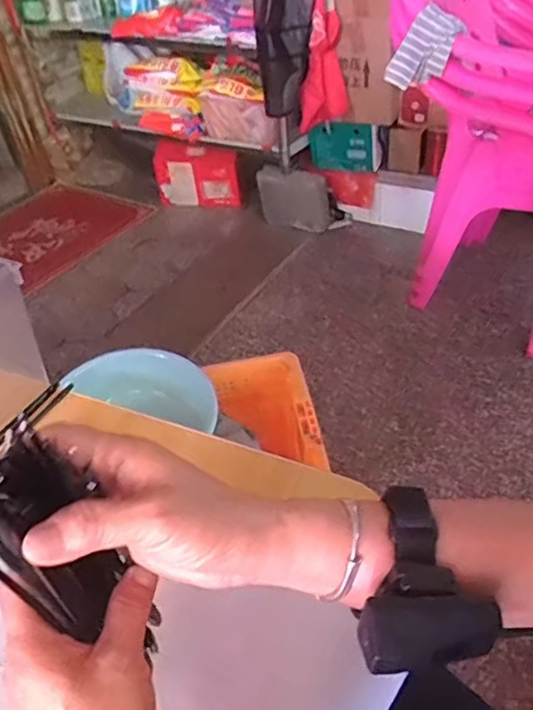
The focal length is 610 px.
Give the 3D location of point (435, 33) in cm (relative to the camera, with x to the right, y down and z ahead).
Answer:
(37.3, -70.5, 137.1)

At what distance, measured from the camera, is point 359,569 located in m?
0.321

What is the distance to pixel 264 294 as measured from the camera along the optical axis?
2.085m

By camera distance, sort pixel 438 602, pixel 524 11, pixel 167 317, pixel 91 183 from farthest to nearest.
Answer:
pixel 91 183 > pixel 167 317 > pixel 524 11 > pixel 438 602

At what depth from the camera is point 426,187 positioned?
2.286 meters

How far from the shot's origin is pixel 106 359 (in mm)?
1148

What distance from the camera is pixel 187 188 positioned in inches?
102.33

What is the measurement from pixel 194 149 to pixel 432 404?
1456 millimetres

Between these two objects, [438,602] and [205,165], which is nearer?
[438,602]

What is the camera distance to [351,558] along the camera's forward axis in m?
0.316

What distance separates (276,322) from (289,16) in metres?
0.906

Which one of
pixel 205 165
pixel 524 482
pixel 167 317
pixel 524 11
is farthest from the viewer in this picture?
pixel 205 165

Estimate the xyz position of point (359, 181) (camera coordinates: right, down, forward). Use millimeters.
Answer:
(358, -663, 2370)

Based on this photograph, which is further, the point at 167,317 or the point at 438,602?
the point at 167,317

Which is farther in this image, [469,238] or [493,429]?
[469,238]

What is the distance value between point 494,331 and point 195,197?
4.587 feet

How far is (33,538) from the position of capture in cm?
26.8

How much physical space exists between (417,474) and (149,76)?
1774 millimetres

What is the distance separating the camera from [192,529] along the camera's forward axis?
0.288 metres

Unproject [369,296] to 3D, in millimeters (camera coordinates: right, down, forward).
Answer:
(354, -199, 2094)

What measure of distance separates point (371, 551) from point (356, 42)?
2.038 metres

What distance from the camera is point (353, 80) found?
2052 millimetres

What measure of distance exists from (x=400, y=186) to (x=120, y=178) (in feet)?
4.160
